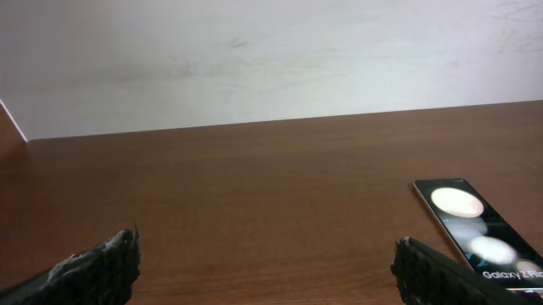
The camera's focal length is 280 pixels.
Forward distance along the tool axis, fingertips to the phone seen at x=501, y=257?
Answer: Approx. 0.129 meters
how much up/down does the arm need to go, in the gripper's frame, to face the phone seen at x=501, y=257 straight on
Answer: Down by 0.142 meters
